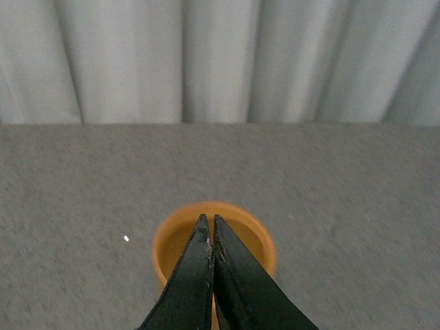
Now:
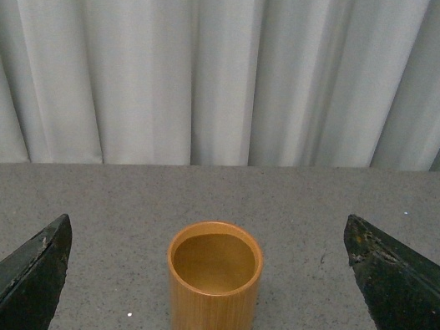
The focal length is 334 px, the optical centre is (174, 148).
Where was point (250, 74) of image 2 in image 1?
[251, 13]
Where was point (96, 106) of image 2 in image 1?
[69, 56]
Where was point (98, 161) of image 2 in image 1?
[76, 121]
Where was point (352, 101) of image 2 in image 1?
[369, 46]
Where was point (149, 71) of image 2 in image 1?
[129, 11]
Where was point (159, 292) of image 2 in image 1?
[146, 276]
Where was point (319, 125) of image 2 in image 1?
[328, 75]
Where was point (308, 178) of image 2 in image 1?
[315, 136]
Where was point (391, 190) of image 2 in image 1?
[408, 148]
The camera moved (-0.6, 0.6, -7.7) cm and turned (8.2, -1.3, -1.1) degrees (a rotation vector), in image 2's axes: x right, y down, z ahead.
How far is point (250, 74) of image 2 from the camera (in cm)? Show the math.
Match in image 1: (251, 13)
Lens distortion: small
Corrected for the turn = (251, 13) rotated by (-8.2, 1.3, 1.1) degrees = (257, 67)
Parallax in x = 257 - 250 = 7 px, too small to triangulate
Estimated depth: about 54.3 cm
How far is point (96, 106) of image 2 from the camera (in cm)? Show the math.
Match in image 1: (69, 56)
Lens distortion: small
Corrected for the turn = (69, 56) rotated by (-8.2, 1.3, 1.1) degrees = (81, 104)
Parallax in x = 81 - 96 = -15 px
Pixels from centre = 81 - 174 = -93 px
Depth = (focal length * move right - pixels from centre * move ahead) / parallax = (334 * (-0.6) - (-93) * (-7.7)) / (-15) = (-200.4 - 716.1) / (-15) = -916.5 / (-15) = 61.1 cm
